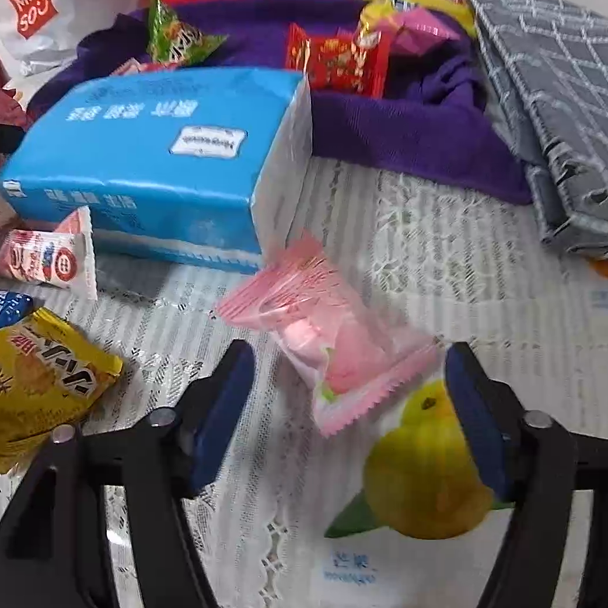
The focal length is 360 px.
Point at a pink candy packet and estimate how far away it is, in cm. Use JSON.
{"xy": [350, 357], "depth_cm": 12.2}
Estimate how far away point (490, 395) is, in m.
0.08
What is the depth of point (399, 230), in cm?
17.2
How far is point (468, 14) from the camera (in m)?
0.29
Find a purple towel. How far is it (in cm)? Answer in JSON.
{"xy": [428, 128], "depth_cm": 17.4}
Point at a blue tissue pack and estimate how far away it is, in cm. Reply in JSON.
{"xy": [188, 164], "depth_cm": 11.2}
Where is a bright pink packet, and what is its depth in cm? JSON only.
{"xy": [58, 257], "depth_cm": 11.8}
